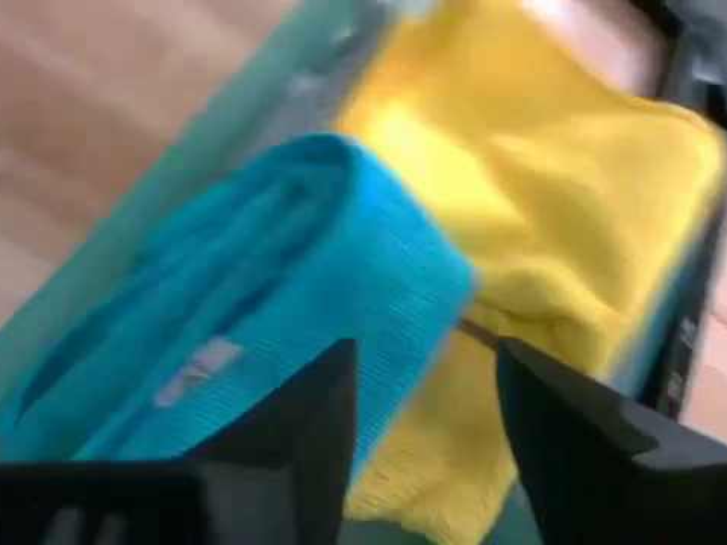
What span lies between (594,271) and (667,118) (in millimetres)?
93

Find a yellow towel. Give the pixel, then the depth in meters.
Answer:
[558,197], 0.203 meters

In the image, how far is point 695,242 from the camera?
0.963 feet

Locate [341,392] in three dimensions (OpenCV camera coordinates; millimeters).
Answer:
(-4, 20, 82)

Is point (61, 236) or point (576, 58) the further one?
point (576, 58)

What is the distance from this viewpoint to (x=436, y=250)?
0.505 feet

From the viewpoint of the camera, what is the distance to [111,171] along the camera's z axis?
0.644ft

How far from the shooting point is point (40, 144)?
0.188m

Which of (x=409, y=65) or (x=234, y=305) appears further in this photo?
(x=409, y=65)

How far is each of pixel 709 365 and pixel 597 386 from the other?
29.9 centimetres

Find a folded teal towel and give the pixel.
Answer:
[256, 309]

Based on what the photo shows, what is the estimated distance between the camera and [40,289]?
18.2 centimetres

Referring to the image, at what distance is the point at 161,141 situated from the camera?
0.672ft

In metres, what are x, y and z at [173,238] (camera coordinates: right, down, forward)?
(-0.066, -0.012, 0.175)

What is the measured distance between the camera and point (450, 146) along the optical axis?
8.18 inches

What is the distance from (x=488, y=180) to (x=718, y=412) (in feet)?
0.786

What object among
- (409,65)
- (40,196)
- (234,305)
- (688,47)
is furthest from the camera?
(688,47)

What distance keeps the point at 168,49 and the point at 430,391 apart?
18.0cm

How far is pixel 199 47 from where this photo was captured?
216 mm
